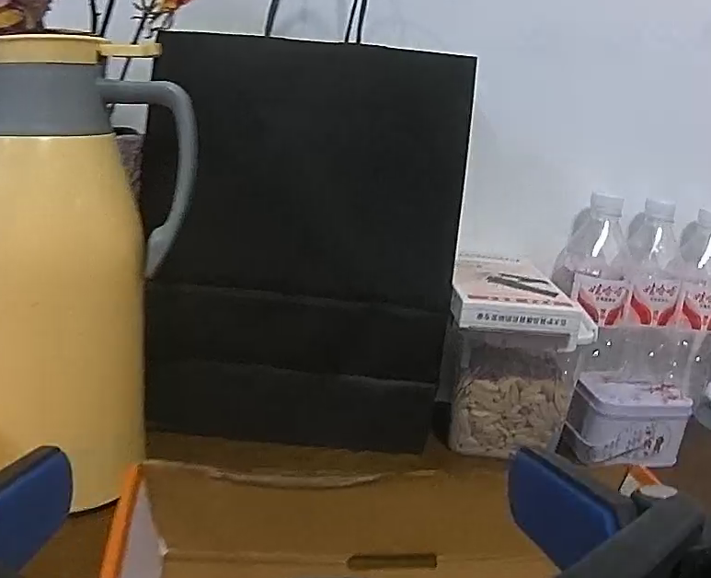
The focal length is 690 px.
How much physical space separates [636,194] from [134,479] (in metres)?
0.544

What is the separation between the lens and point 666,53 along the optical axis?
0.616 metres

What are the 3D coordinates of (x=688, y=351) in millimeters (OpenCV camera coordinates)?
(346, 64, 651)

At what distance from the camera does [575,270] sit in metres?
0.636

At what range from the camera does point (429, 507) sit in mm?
415

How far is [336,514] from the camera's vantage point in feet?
1.332

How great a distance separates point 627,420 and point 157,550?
0.406 m

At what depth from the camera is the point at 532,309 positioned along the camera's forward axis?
1.673 feet

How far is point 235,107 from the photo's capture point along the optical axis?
51.5cm

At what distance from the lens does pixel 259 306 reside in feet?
1.789

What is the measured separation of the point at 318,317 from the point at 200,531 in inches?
8.24

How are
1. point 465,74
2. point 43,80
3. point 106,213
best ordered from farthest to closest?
point 465,74
point 106,213
point 43,80

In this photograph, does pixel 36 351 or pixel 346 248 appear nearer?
pixel 36 351

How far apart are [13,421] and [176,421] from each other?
18.5cm

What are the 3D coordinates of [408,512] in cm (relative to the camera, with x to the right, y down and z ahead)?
(3.5, 13.9, 41.4)

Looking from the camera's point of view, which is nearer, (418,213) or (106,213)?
(106,213)

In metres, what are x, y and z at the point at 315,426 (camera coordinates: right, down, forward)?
(-0.032, 0.115, 0.566)

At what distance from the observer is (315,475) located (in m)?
0.398

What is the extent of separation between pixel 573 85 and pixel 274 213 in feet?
1.050

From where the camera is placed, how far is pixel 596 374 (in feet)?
2.057

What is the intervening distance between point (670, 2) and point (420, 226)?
369 mm

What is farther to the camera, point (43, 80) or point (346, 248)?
point (346, 248)

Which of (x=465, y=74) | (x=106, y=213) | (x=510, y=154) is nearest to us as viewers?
(x=106, y=213)
